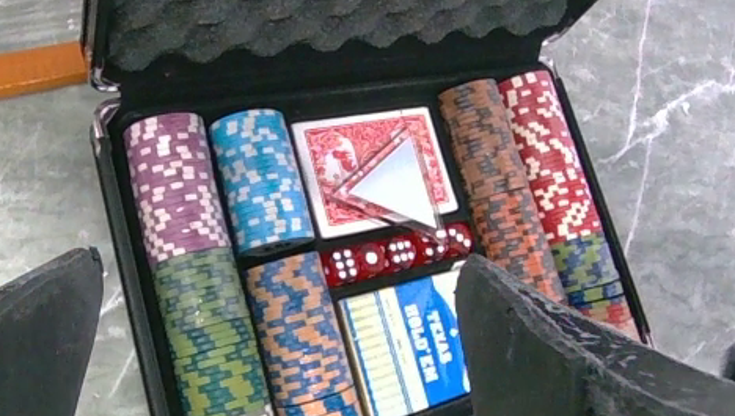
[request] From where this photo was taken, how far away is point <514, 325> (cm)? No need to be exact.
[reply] approximately 11 cm
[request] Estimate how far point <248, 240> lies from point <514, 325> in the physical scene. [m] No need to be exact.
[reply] approximately 0.23 m
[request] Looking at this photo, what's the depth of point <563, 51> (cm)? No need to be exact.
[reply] approximately 51 cm
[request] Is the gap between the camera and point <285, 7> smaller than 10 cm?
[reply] no
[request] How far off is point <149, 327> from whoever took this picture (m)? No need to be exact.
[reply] approximately 0.31 m
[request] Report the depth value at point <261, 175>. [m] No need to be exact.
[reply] approximately 0.33 m
